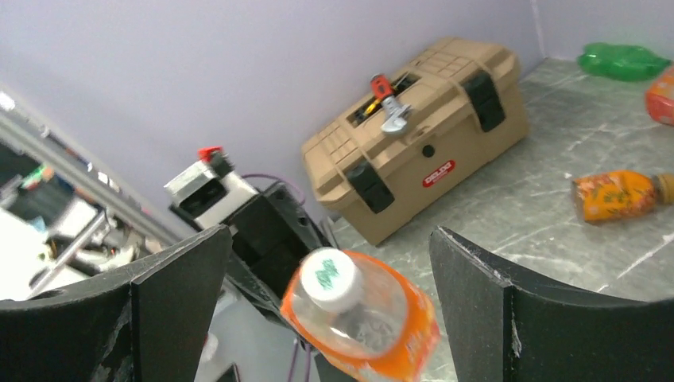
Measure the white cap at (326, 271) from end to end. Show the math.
True span ~ 3.6 cm
Edge pixels: (312, 252), (351, 307)
Apparent span = sqrt((351 - 312)**2 + (307 - 252)**2) = 67 px
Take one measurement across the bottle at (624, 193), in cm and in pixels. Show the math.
True span ~ 6.6 cm
Edge pixels: (621, 170), (627, 216)
Apparent span = sqrt((627 - 621)**2 + (216 - 170)**2) = 46 px
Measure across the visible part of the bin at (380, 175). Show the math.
True span ~ 43.0 cm
Edge pixels: (322, 205), (518, 61)
Apparent span = sqrt((518 - 322)**2 + (205 - 61)**2) = 243 px
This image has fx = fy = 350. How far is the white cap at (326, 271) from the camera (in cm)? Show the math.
Distance from the camera = focal length * true span / apparent span = 350 * 3.6 / 67 = 18.8 cm
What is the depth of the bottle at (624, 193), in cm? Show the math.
Distance from the camera = focal length * true span / apparent span = 350 * 6.6 / 46 = 50.2 cm
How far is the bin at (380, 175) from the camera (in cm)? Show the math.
Distance from the camera = focal length * true span / apparent span = 350 * 43.0 / 243 = 61.9 cm
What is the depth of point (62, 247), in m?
1.057
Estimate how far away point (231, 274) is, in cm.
30.1
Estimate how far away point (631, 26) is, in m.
0.644
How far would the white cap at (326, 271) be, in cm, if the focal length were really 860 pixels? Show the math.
Distance from the camera = focal length * true span / apparent span = 860 * 3.6 / 67 = 46.2 cm
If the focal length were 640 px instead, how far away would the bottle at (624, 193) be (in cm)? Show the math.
Distance from the camera = focal length * true span / apparent span = 640 * 6.6 / 46 = 91.8 cm
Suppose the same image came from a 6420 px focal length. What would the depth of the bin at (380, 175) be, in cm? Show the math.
Distance from the camera = focal length * true span / apparent span = 6420 * 43.0 / 243 = 1136.0 cm
